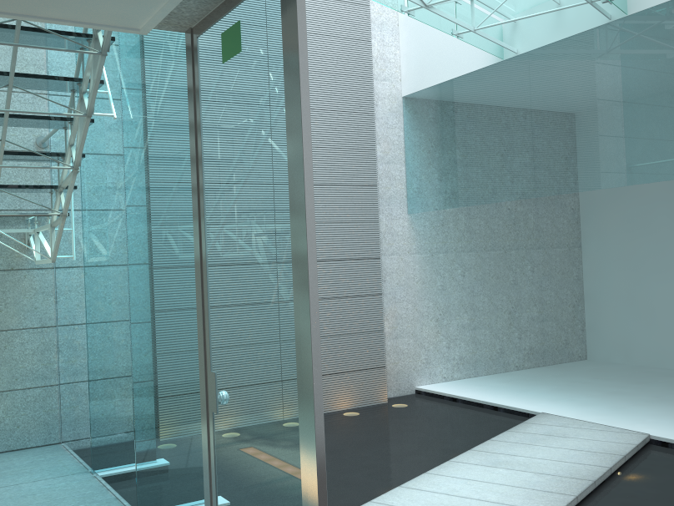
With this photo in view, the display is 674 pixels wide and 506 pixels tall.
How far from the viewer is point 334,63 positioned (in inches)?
243

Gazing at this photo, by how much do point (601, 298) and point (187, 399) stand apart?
590cm

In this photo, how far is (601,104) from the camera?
4.87 m

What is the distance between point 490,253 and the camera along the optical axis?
724cm

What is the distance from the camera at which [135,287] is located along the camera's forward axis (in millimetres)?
3429

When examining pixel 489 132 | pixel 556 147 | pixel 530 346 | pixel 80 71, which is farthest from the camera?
pixel 530 346

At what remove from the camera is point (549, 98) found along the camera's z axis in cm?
526

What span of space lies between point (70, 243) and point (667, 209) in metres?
5.39

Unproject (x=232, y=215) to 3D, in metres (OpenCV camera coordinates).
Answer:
(-0.34, -0.12, 2.42)

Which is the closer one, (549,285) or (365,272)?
(365,272)

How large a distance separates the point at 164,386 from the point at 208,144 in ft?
3.62

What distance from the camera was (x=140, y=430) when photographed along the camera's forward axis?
3.43 meters

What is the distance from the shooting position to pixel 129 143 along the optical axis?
3437mm

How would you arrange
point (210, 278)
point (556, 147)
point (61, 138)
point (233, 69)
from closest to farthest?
1. point (233, 69)
2. point (210, 278)
3. point (61, 138)
4. point (556, 147)

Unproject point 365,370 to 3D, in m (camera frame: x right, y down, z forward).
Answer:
(0.24, 0.99, 6.23)

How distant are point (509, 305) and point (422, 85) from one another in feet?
7.79

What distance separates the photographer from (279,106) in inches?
82.7

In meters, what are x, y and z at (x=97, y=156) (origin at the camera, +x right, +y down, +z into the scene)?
(-1.29, -0.52, 3.98)

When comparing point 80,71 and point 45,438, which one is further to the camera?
point 45,438

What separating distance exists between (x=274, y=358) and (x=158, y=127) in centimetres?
134

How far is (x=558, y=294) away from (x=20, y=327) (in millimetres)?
5211

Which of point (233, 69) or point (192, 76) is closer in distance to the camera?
point (233, 69)

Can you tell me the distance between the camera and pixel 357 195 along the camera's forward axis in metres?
6.24
